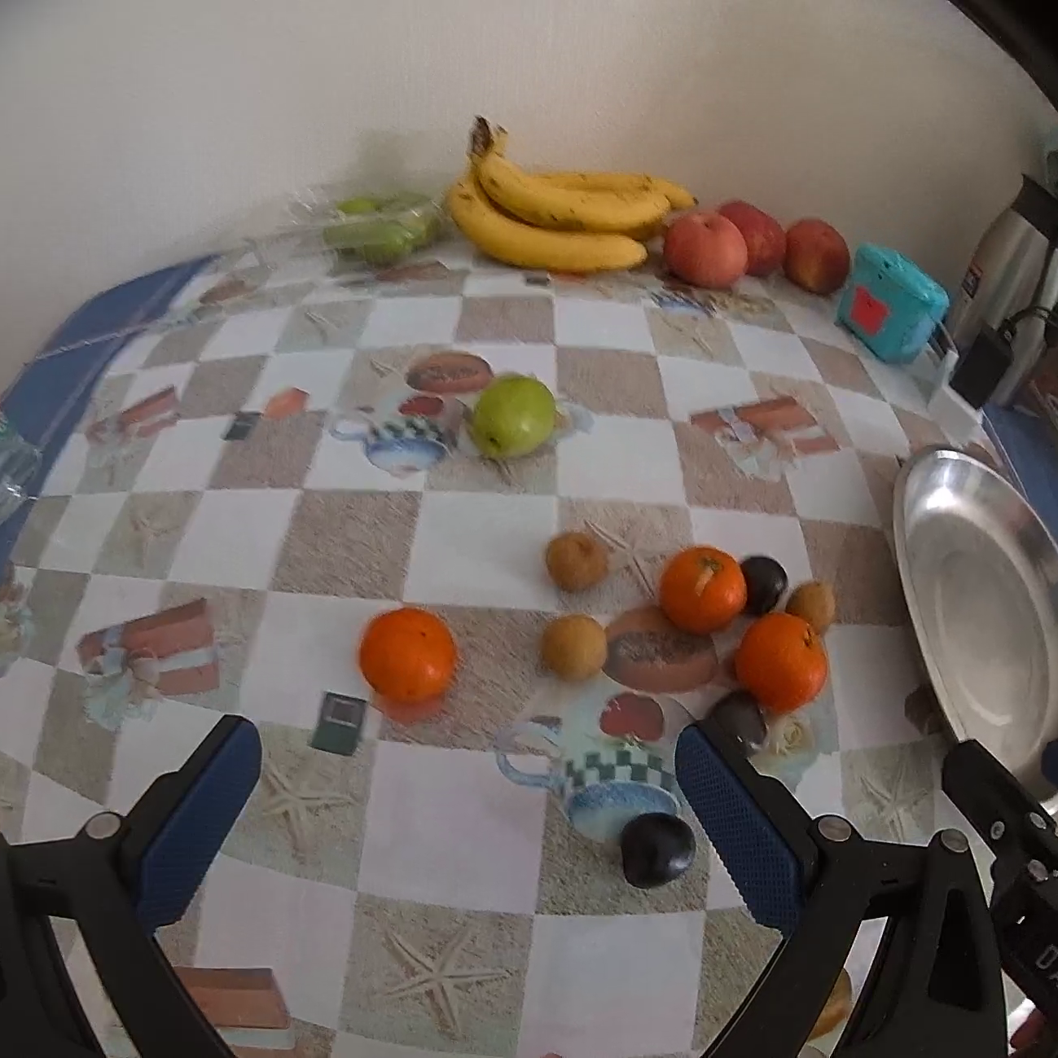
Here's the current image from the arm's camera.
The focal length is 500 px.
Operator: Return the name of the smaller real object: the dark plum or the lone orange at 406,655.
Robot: dark plum
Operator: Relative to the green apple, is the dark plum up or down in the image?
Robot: down
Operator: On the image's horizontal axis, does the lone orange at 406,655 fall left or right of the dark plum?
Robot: left
